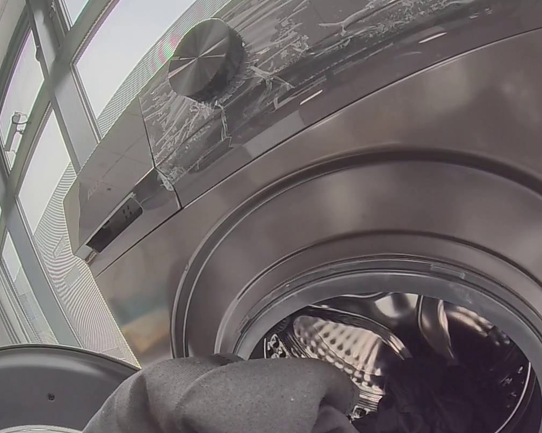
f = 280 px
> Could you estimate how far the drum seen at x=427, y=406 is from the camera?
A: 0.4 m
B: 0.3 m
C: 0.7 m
B
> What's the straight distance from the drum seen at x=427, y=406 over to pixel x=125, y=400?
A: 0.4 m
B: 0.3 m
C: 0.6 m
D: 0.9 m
A
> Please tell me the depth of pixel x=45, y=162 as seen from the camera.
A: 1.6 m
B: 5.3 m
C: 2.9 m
A
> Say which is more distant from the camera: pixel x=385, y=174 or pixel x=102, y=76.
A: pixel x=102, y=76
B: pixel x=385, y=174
A
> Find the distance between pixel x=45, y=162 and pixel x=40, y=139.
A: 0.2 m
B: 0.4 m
A
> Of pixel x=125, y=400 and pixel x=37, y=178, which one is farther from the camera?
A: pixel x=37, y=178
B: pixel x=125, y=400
A
